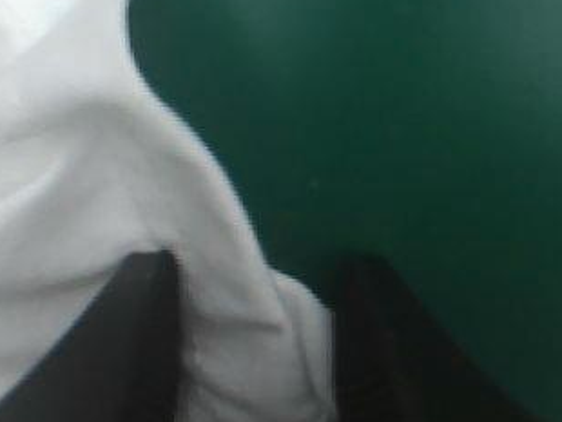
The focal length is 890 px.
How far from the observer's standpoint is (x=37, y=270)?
12.3 cm

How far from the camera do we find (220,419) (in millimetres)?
134

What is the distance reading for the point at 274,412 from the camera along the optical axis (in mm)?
131

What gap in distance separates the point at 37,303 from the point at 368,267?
0.047 metres

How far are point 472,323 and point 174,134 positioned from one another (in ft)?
0.152

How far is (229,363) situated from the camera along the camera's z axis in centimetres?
12.8

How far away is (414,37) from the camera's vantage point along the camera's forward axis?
0.109 metres

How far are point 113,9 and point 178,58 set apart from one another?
0.010m

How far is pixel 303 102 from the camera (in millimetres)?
114

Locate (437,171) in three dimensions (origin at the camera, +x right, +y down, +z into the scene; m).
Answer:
(0.020, -0.005, 0.115)

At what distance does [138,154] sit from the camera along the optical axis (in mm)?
118

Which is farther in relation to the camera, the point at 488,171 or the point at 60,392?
the point at 488,171

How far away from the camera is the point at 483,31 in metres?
0.107

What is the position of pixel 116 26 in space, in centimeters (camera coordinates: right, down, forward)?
(-2.1, -2.3, 11.1)

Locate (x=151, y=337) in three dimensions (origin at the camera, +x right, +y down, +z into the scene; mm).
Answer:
(-14, 13, 99)

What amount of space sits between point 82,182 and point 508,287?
5.7 centimetres

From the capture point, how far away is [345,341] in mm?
112

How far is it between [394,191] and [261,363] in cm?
3.1

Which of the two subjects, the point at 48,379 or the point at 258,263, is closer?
the point at 48,379

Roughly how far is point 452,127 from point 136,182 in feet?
0.138
